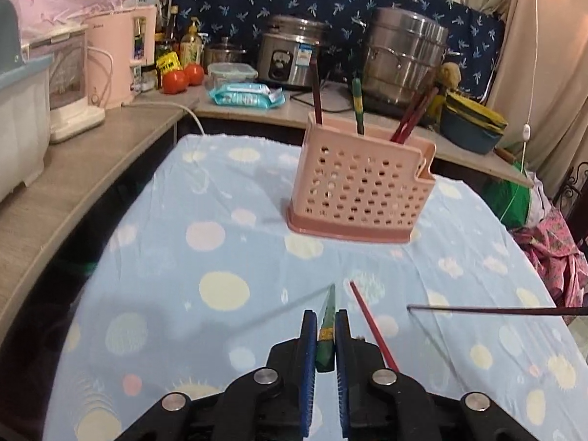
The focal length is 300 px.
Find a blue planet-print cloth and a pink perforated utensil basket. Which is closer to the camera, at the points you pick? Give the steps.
Blue planet-print cloth: pixel (203, 278), depth ≈ 30.2 cm
Pink perforated utensil basket: pixel (367, 188), depth ≈ 36.8 cm
Depths: 30.2 < 36.8
Closer: blue planet-print cloth
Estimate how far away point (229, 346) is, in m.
0.253
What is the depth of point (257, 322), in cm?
28.1
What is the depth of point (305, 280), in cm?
33.7
